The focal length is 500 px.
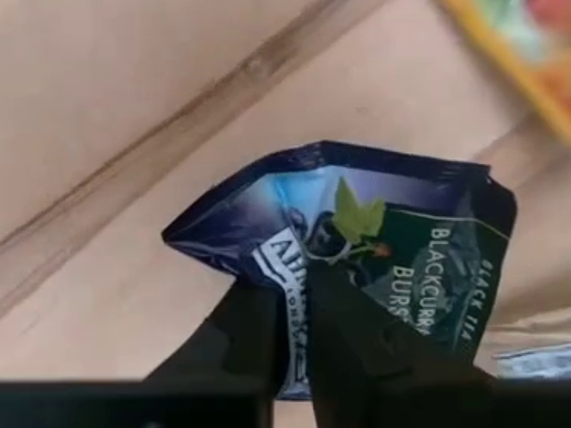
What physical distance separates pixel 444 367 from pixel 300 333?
0.034 metres

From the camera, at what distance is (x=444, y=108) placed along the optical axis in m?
0.120

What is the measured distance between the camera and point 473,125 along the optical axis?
4.84 inches

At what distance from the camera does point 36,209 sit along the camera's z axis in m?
0.113

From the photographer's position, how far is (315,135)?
0.118m

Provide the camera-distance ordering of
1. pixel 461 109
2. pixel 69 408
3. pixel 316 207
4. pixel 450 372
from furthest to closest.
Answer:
pixel 461 109 > pixel 316 207 > pixel 450 372 > pixel 69 408

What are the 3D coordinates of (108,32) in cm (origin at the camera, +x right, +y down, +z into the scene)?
(-3.8, -3.9, 10.3)

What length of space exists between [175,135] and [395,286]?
58mm

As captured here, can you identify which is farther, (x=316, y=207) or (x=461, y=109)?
(x=461, y=109)

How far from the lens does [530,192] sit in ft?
0.430

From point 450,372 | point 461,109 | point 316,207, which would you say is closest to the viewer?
point 450,372

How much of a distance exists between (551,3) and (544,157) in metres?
0.036

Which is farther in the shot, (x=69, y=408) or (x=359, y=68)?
(x=359, y=68)

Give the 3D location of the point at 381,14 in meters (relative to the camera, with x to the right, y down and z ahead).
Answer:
(0.021, -0.044, 0.111)

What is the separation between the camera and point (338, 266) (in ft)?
0.333

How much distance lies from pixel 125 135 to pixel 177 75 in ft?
0.060

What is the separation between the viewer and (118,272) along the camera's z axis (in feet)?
0.396

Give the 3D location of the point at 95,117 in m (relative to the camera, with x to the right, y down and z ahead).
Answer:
(-0.043, -0.022, 0.108)

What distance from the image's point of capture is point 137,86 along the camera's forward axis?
10.8cm

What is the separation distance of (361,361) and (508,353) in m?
0.096

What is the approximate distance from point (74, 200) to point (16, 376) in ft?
0.171

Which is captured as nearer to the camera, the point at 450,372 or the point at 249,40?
the point at 450,372

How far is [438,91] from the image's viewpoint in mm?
119
